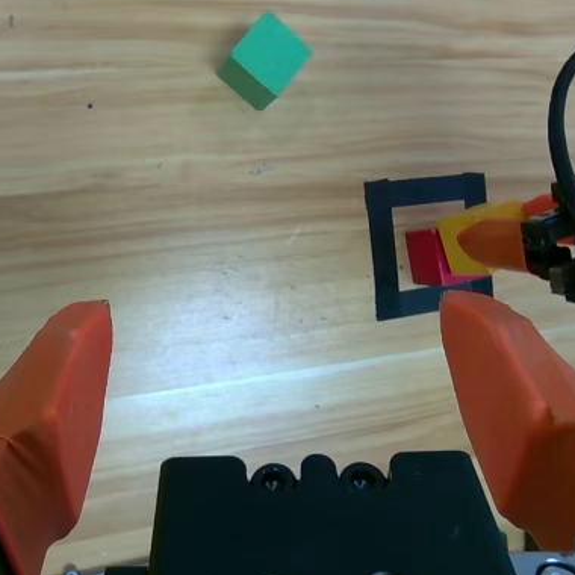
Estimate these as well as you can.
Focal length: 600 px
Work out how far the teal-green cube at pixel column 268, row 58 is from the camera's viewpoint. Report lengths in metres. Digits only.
0.374
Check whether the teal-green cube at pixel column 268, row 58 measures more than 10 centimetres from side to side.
No
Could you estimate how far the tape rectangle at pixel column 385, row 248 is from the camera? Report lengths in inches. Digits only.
17.4
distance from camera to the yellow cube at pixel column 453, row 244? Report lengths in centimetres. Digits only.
39.6
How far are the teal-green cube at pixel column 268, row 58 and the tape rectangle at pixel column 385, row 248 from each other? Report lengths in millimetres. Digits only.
161
